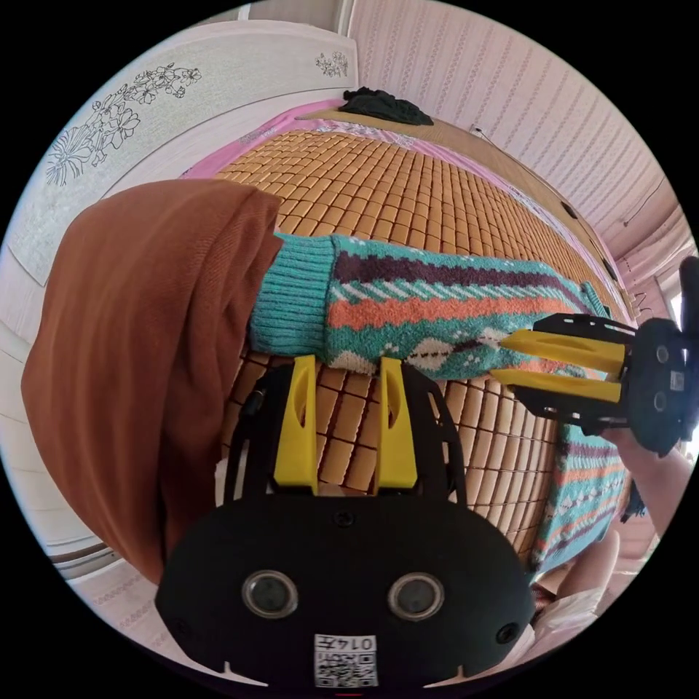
In the comparison between the surface at <234, 325> and the surface at <486, 460>, the closer to the camera is the surface at <234, 325>.
Depth-wise, of the surface at <226, 228> and the surface at <472, 440>, the nearer is the surface at <226, 228>.
The depth at the surface at <325, 384> is 0.175 metres.
Looking at the surface at <219, 285> and the surface at <372, 393>, the camera sits closer to the surface at <219, 285>.
